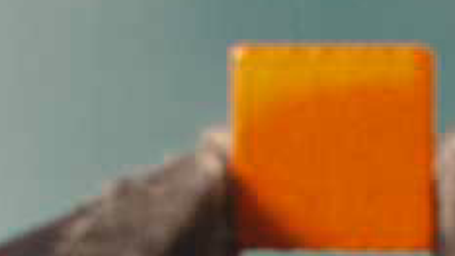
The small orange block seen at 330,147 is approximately 0.9 inches in width.
